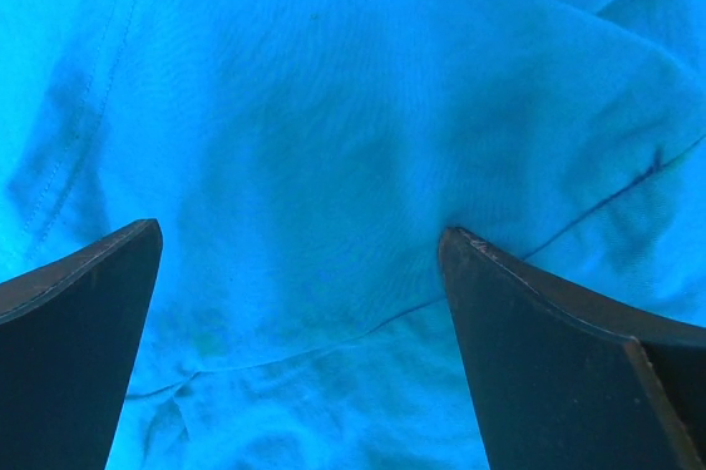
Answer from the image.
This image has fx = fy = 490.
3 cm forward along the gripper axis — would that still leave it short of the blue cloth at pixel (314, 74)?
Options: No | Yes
Yes
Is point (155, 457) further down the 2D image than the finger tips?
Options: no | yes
yes
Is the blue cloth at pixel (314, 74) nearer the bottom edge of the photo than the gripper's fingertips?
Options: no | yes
no
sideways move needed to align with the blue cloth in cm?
right 0.5 cm
